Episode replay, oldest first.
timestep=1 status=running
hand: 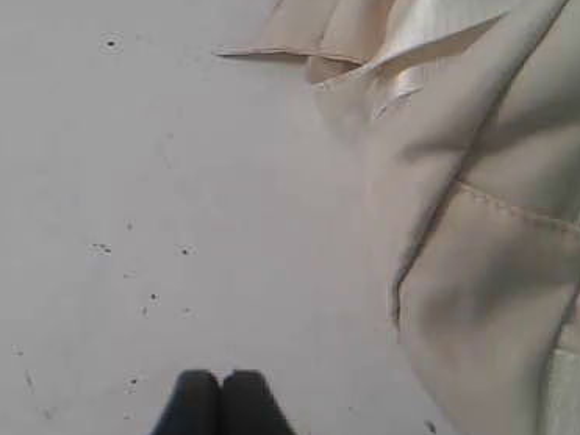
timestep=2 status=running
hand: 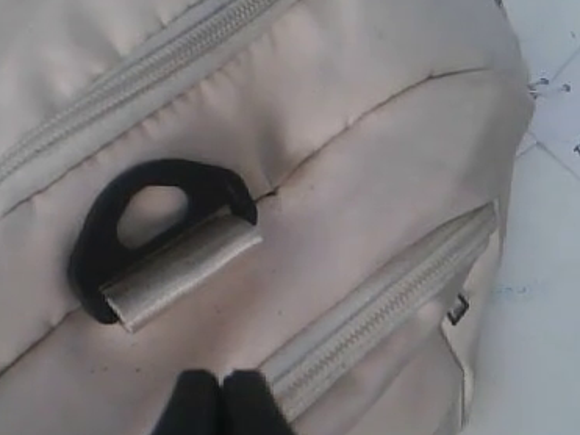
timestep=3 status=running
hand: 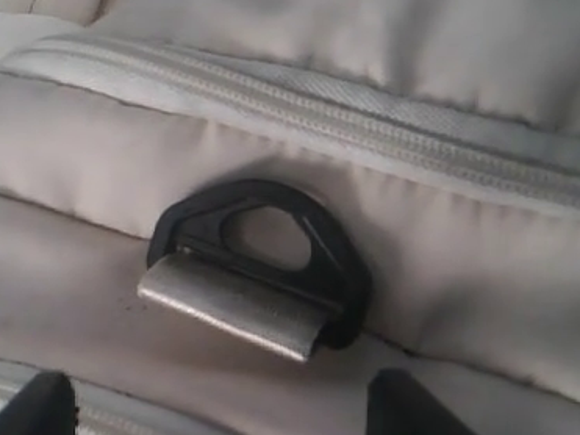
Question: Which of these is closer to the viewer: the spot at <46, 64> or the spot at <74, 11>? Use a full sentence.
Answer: Of the spot at <46, 64> and the spot at <74, 11>, the camera is closer to the spot at <46, 64>.

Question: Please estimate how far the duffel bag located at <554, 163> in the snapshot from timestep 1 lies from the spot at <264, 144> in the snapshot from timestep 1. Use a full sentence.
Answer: Taking depth into account, the duffel bag located at <554, 163> in the snapshot from timestep 1 and the spot at <264, 144> in the snapshot from timestep 1 are 4.3 inches apart.

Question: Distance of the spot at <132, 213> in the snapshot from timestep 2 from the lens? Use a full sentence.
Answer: From where the picture was taken, the spot at <132, 213> in the snapshot from timestep 2 is about 6.7 inches away.

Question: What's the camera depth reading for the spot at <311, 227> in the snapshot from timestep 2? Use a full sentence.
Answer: Relative to the camera, the spot at <311, 227> in the snapshot from timestep 2 sits at a depth of 7.3 inches.

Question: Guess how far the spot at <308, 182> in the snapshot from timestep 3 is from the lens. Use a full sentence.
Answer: The estimated depth of the spot at <308, 182> in the snapshot from timestep 3 from the camera is 6.2 inches.

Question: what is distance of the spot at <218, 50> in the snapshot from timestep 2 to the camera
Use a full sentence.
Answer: The range from the camera to the spot at <218, 50> in the snapshot from timestep 2 is 7.2 inches.

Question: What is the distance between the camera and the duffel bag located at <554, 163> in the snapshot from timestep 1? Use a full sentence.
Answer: The distance from the camera to the duffel bag located at <554, 163> in the snapshot from timestep 1 comes out to 8.6 inches.

